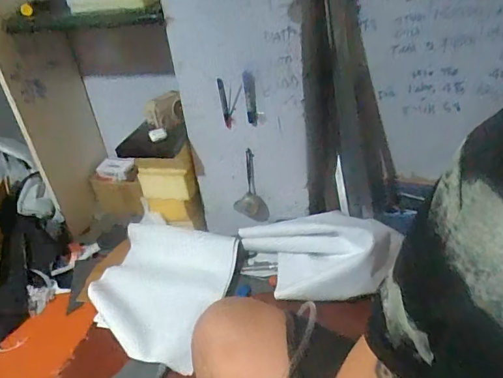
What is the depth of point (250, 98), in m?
1.142
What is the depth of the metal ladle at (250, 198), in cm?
124.7
